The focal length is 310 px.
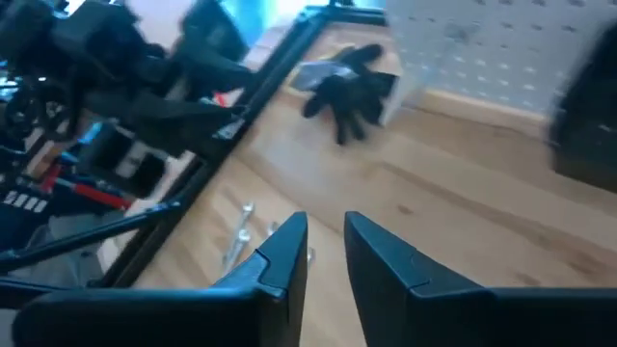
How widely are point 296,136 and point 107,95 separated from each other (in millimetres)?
325

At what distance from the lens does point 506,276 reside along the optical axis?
312 millimetres

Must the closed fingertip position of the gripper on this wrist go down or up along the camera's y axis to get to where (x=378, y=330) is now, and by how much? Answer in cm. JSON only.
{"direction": "down", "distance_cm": 2.0}

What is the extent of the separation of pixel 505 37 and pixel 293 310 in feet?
1.144

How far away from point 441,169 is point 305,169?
0.206 metres

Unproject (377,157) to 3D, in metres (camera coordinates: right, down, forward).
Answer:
(0.100, -0.019, 0.451)

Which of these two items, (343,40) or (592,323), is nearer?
(592,323)

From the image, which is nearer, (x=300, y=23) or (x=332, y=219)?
(x=332, y=219)

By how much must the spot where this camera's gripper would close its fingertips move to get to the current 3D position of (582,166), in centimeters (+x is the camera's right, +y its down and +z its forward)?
(17.9, -2.2, 10.5)

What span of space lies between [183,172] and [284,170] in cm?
24.1

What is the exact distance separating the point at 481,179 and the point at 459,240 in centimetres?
7.7

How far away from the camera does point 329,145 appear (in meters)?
0.507

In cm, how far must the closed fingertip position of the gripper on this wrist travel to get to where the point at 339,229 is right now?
32.8

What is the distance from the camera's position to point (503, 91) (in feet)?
1.193

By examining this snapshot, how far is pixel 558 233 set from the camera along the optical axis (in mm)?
307

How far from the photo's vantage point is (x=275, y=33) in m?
0.724

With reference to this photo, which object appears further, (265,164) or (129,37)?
(265,164)

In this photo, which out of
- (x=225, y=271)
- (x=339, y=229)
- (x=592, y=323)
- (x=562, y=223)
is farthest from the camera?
(x=225, y=271)

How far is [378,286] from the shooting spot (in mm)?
73

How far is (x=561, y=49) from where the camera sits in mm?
281

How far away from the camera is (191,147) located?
0.876ft

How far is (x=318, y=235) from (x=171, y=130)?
0.258 m

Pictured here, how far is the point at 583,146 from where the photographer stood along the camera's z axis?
8.41 inches

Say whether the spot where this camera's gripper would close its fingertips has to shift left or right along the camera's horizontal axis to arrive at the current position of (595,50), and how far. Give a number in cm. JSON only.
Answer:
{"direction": "right", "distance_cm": 19.6}

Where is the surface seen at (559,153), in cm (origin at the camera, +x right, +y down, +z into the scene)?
(18.0, -1.2, 22.2)

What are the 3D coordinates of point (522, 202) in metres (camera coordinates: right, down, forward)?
(0.230, 0.034, 0.334)

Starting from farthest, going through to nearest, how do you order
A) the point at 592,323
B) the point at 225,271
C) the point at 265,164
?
the point at 265,164 → the point at 225,271 → the point at 592,323
